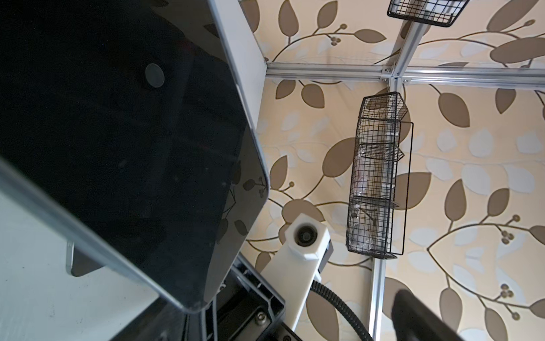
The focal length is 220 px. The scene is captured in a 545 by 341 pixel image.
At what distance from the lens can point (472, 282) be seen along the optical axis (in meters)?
0.533

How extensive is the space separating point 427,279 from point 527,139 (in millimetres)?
454

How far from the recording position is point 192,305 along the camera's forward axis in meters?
0.094

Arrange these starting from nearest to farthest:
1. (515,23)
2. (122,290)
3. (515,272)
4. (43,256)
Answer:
(43,256)
(122,290)
(515,23)
(515,272)

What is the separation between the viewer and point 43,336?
0.233 meters

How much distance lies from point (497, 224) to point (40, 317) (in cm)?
87.7

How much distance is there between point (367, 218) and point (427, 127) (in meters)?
0.320

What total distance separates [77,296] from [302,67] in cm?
73.1

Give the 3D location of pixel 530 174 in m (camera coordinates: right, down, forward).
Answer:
(0.689, 0.011, 0.543)

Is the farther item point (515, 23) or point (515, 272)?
point (515, 272)

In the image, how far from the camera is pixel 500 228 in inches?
21.20

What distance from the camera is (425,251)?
57.3cm

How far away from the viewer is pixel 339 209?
2.172ft

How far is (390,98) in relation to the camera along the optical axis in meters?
0.634

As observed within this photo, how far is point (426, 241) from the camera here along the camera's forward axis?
57.7 cm

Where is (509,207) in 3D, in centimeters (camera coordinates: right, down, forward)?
(63.0, 9.1, 54.2)

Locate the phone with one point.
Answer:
(125, 132)

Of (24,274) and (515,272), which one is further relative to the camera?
(515,272)
